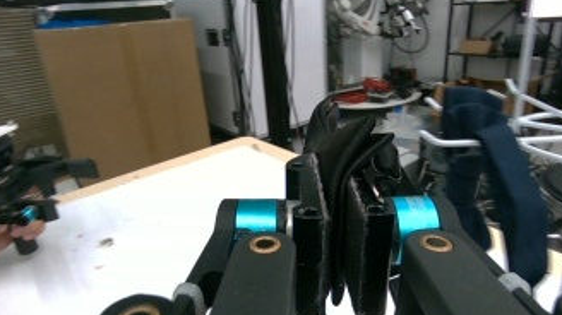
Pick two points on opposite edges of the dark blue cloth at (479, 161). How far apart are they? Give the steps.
True span ≈ 11.0 cm
Endpoints: (447, 91), (535, 284)
Span in the image = √((535 − 447)² + (284 − 91)²) = 212 px
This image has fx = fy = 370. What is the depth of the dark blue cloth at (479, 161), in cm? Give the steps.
Distance = focal length × true span ÷ span in the image = 370 × 11.0 ÷ 212 = 19.2 cm
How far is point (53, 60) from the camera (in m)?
1.67
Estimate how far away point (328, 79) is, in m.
3.02
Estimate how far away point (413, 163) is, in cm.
186.3
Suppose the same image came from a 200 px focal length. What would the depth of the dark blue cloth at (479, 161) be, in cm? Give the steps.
Distance = focal length × true span ÷ span in the image = 200 × 11.0 ÷ 212 = 10.4 cm
